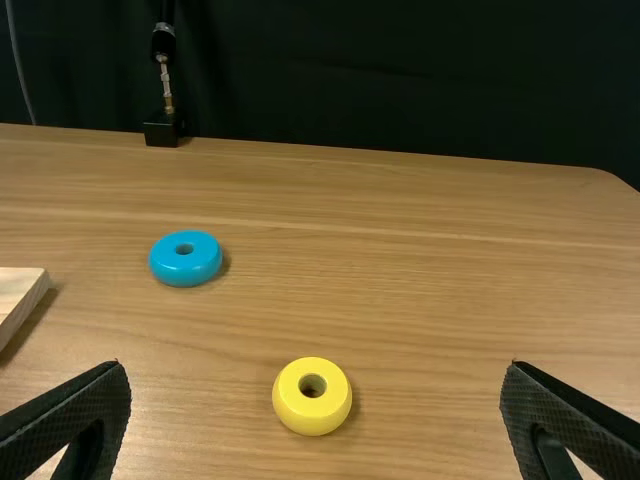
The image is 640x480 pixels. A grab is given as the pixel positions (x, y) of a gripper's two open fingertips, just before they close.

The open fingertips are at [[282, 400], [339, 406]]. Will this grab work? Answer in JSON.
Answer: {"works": false, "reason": "too_narrow"}

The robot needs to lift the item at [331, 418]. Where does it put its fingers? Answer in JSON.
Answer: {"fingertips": [[256, 396], [366, 410]]}

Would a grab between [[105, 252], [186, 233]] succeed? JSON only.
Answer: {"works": false, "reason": "misses"}

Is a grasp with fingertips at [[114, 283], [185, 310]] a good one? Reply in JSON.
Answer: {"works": false, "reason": "misses"}

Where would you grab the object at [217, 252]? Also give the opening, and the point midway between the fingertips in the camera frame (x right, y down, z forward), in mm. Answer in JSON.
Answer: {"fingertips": [[137, 271], [233, 256]], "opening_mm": 83, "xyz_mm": [-113, 20, 347]}

